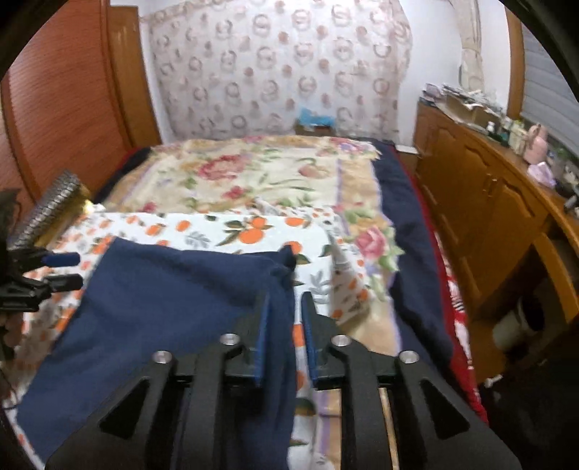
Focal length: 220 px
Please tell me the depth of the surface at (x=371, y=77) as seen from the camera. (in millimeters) About 1300 mm from the camera.
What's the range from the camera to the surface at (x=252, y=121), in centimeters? The surface at (x=252, y=121) sits about 174.9 cm away.
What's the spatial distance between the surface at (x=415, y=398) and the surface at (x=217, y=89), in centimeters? It's about 211.5 cm.
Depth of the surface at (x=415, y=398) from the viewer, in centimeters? Roughly 4.4 cm from the viewpoint.
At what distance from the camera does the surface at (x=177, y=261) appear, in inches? Around 7.5 in.
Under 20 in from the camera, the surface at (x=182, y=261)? Yep
